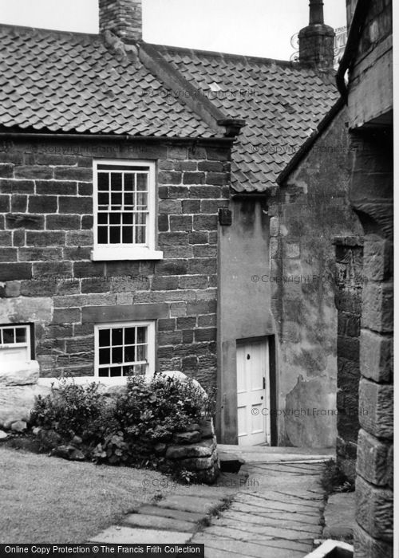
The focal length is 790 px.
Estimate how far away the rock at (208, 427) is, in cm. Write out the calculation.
Endpoints: (207, 418), (207, 438)
Real size ≈ 24.7 cm
Apparent size = 438 - 418 = 20 px
Distance = focal length × real size / apparent size = 790 × 24.7 / 20 = 975.6 cm
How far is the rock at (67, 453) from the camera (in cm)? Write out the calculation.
Endpoints: (51, 450), (86, 458)
Real size ≈ 40.5 cm
Apparent size = √((86 - 51)² + (458 - 450)²) = 36 px
Distance = focal length × real size / apparent size = 790 × 40.5 / 36 = 888.8 cm
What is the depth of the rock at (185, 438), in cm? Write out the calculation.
Endpoints: (173, 440), (200, 436)
Real size ≈ 32.5 cm
Apparent size = √((200 - 173)² + (440 - 436)²) = 27 px
Distance = focal length × real size / apparent size = 790 × 32.5 / 27 = 950.9 cm
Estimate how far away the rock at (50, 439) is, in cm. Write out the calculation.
Endpoints: (36, 439), (61, 439)
Real size ≈ 29.5 cm
Apparent size = 61 - 36 = 25 px
Distance = focal length × real size / apparent size = 790 × 29.5 / 25 = 932.2 cm
